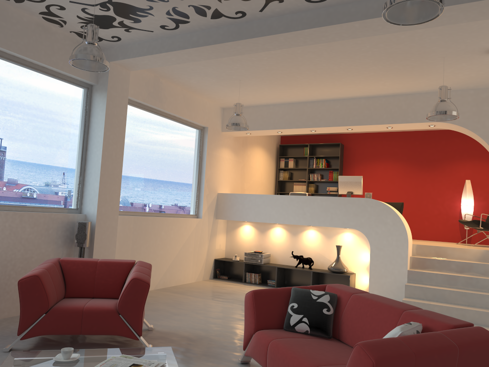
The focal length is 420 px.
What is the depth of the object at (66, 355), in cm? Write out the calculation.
Endpoints: (54, 357), (79, 356)
Actual span ~ 16.9 cm
Span in pixels = sqrt((79 - 54)**2 + (357 - 356)**2) = 25 px
Depth = focal length * actual span / span in pixels = 420 * 16.9 / 25 = 283.9 cm
